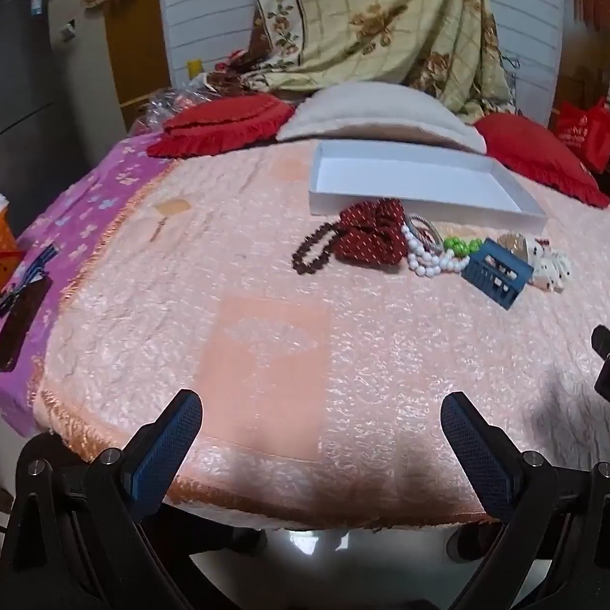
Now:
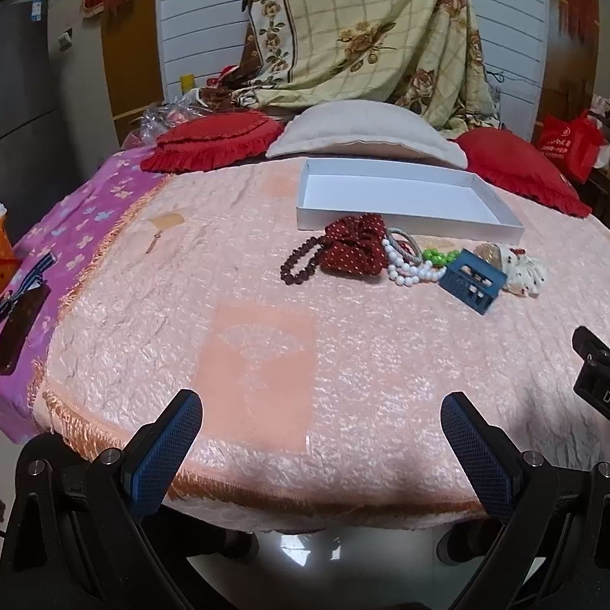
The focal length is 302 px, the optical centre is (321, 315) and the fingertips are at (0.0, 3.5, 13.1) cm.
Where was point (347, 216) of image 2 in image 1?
[363, 201]
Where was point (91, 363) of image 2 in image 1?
[90, 360]
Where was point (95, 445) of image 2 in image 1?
[94, 448]
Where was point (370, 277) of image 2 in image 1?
[389, 267]
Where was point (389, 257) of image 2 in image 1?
[408, 245]
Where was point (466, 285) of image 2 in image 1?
[491, 277]
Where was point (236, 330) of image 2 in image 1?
[243, 324]
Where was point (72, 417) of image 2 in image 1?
[70, 418]
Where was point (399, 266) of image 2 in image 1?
[420, 256]
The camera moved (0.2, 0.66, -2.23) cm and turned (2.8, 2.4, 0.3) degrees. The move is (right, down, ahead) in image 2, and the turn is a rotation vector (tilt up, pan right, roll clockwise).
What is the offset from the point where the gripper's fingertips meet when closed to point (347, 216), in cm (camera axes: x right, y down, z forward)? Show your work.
Same point in image 1: (363, 201)
Lens distortion: small
With the camera's turn undone = (363, 201) rotated by (-2.8, -2.4, -0.3) degrees = (349, 218)
Shift in x = 349 - 347 = 2 px, too small to triangulate
Depth ≈ 34.7 cm
Right of the camera ≈ 3.1 cm
Down from the camera ≈ -11.9 cm
From the fingertips = (right, down, depth) - fingertips = (3.1, -11.9, 34.7) - (0.0, 3.5, 13.1) = (3.1, -15.4, 21.6) cm
Between the fingers? no
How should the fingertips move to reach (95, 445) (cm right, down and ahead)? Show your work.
Same point in image 1: (94, 448)
Lens distortion: too large to triangulate
Depth ≈ 18.2 cm
Right of the camera ≈ -18.9 cm
Down from the camera ≈ 10.9 cm
From the fingertips = (right, down, depth) - fingertips = (-18.9, 10.9, 18.2) - (0.0, 3.5, 13.1) = (-18.9, 7.4, 5.1) cm
Between the fingers? no
